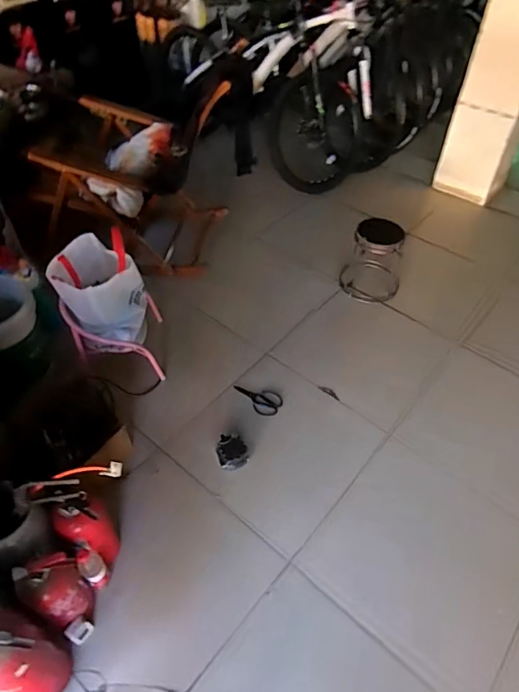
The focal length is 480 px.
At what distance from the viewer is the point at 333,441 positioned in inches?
66.99

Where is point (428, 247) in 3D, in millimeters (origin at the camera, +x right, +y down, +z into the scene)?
(859, -498, 2425)

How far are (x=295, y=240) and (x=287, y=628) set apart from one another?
5.949ft

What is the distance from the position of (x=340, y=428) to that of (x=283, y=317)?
2.274 ft

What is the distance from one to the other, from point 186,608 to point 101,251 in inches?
48.47

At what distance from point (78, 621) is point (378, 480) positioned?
961 millimetres

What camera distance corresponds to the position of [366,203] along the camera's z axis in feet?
8.894

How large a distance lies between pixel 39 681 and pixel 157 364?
1039 mm

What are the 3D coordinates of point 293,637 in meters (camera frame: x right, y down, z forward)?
(0.095, 0.816, 1.339)

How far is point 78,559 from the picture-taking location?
1.235m

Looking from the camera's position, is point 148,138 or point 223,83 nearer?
point 223,83

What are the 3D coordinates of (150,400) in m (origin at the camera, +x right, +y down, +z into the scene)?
(-0.417, 0.211, 1.837)

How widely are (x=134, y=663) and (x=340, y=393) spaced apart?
1.086m

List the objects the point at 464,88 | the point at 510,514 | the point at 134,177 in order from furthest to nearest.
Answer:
the point at 464,88
the point at 134,177
the point at 510,514

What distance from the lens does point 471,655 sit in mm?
1276

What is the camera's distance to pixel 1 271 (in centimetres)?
190.7

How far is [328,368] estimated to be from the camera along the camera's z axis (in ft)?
6.472

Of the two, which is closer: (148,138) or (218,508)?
(218,508)

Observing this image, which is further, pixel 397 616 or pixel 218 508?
pixel 218 508

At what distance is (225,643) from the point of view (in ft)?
4.313

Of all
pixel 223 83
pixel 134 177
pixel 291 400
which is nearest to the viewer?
pixel 223 83

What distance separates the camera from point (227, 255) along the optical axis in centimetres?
236.7

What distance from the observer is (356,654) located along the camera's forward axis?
1.311 meters
